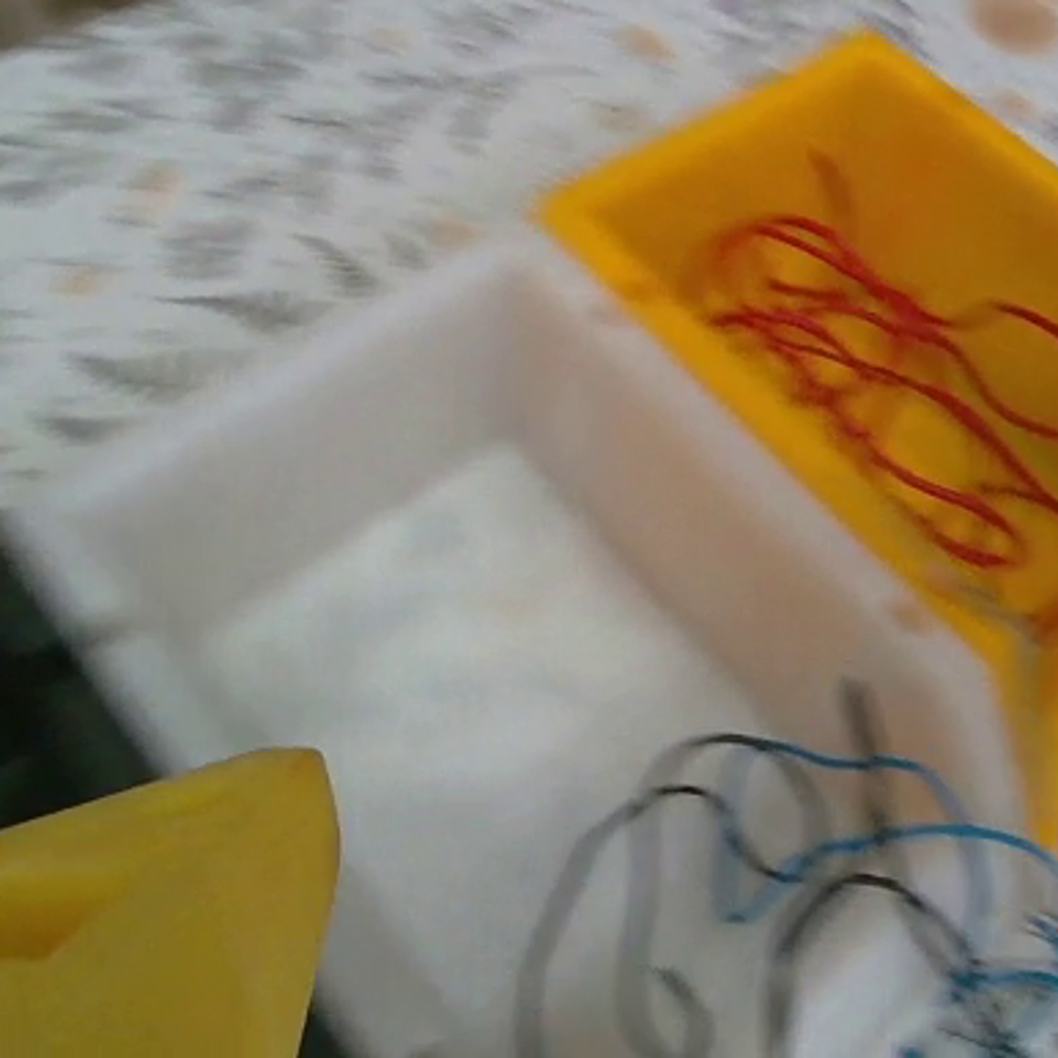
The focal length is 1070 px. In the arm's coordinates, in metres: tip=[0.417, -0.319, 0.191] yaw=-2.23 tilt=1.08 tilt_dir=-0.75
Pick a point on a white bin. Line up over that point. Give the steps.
White bin: pixel (478, 650)
Where the gripper would land: (578, 1010)
Offset right in the picture: about -0.029 m
Offset up in the picture: about 0.079 m
Picture right, in the arm's axes = (cos(yaw), sin(yaw)) = (cos(-2.23), sin(-2.23)) = (-0.612, -0.790)
Picture up, in the arm's axes = (-sin(yaw), cos(yaw)) = (0.790, -0.612)
Move = offset right * picture right + offset up * picture up = -0.029 * (-0.612, -0.790) + 0.079 * (0.790, -0.612) = (0.080, -0.025) m
Goal = tip + move = (0.417, -0.319) + (0.080, -0.025) = (0.497, -0.344) m
Length of the move = sqrt(0.080^2 + (-0.025)^2) = 0.084 m
Lined up already (within 0.02 m)? 0.084 >= 0.02, so no
